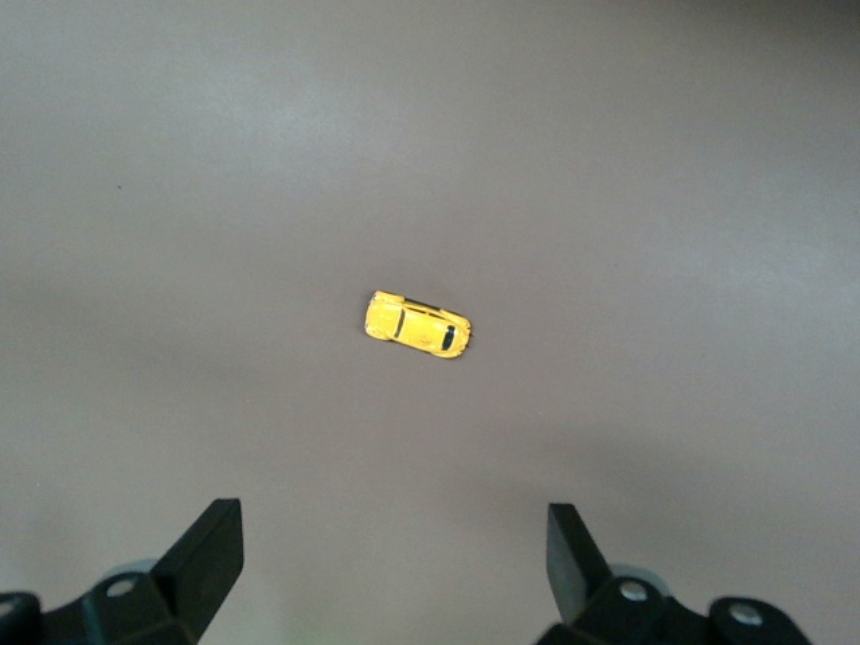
Which direction, up or down in its own view, must the hand go to point right at the yellow beetle car?
up

what's the forward distance to the yellow beetle car from the fingertips along the gripper's pointing direction
Report lengths in cm. No need to be exact. Digits only.
36

